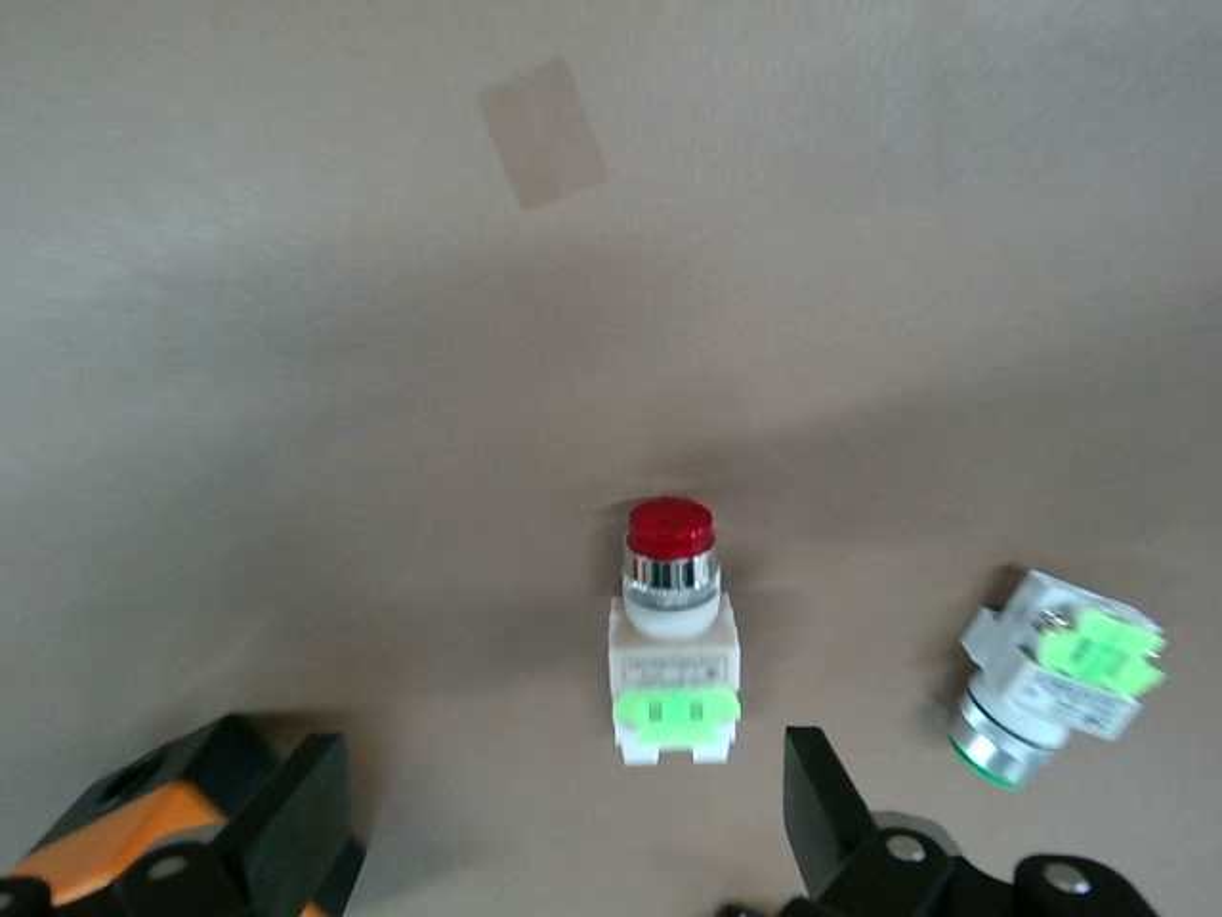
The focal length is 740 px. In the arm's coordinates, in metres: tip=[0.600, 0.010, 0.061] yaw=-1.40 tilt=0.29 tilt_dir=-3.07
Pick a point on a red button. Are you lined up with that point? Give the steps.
Red button: pixel (671, 631)
Spot straight below the gripper: (589, 584)
Gap right in the picture ≈ 0.024 m
Gap up in the picture ≈ 0.000 m
Picture right, in the arm's axes = (cos(yaw), sin(yaw)) = (cos(-1.40), sin(-1.40)) = (0.170, -0.985)
Picture up, in the arm's axes = (-sin(yaw), cos(yaw)) = (0.985, 0.170)
Move = gap right · picture right + gap up · picture up = 0.024 · (0.170, -0.985) + 0.000 · (0.985, 0.170) = (0.004, -0.024) m
Target = tip + move = (0.600, 0.010) + (0.004, -0.024) = (0.604, -0.014) m
Length of the move = √(0.004² + (-0.024)²) = 0.024 m
Lined up (within 0.02 m)? 0.024 ≥ 0.02, so no
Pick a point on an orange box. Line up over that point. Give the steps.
Orange box: pixel (107, 853)
Spot straight below the gripper: (589, 584)
Gap right in the picture ≈ -0.131 m
Gap up in the picture ≈ -0.054 m
Picture right, in the arm's axes = (cos(yaw), sin(yaw)) = (cos(-1.40), sin(-1.40)) = (0.170, -0.985)
Picture up, in the arm's axes = (-sin(yaw), cos(yaw)) = (0.985, 0.170)
Move = gap right · picture right + gap up · picture up = -0.131 · (0.170, -0.985) + (-0.054) · (0.985, 0.170) = (-0.075, 0.120) m
Target = tip + move = (0.600, 0.010) + (-0.075, 0.120) = (0.525, 0.130) m
Length of the move = √((-0.075)² + 0.120²) = 0.142 m
Lined up before moving (within 0.02 m)? 0.142 ≥ 0.02, so no
